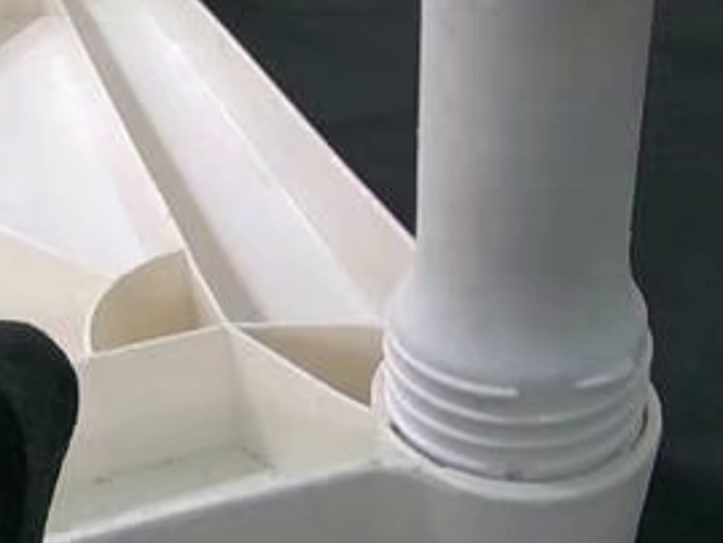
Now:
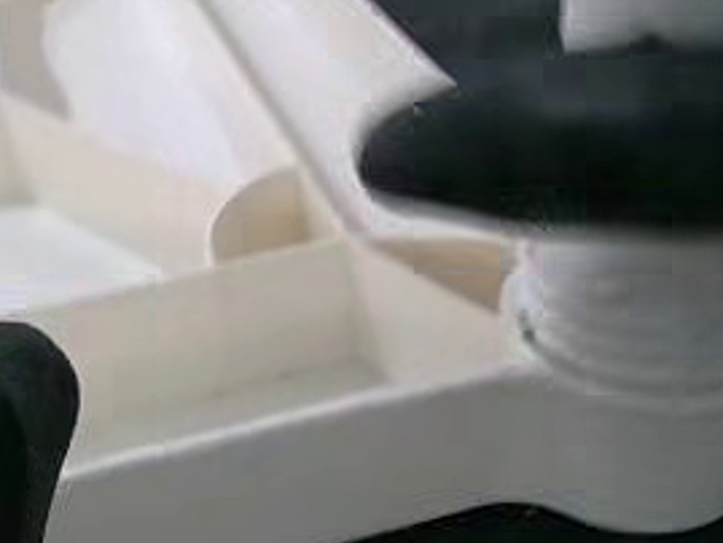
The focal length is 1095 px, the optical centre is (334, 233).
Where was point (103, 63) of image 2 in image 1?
[15, 137]
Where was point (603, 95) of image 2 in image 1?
moved
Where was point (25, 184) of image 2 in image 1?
out of view
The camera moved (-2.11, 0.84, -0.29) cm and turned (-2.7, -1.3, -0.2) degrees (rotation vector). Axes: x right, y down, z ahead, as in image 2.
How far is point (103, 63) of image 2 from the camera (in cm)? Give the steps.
Same point in image 1: (15, 137)
Lens distortion: small
With the camera's turn undone = (15, 137) rotated by (2.7, 1.3, 0.2) degrees = (41, 84)
Shift in x = 41 − 103 = -62 px
Pixels from centre = 41 − 334 = -293 px
Depth = (focal length × move right − pixels from centre × move ahead) / shift = (1095 × (-2.11) − (-293) × (-0.29)) / (-62) = (-2310.45 − 84.97) / (-62) = -2395.42 / (-62) = 38.6 cm
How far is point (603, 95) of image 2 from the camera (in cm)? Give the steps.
Same point in image 1: it moved, so can't triangulate
Depth ≈ 15.4 cm
